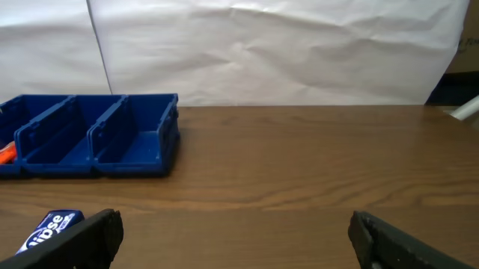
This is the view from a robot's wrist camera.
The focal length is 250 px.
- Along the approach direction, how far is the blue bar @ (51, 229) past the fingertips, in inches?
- It's 4.2 in.
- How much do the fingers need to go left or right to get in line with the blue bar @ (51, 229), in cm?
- Best guess: 20.4 cm left.
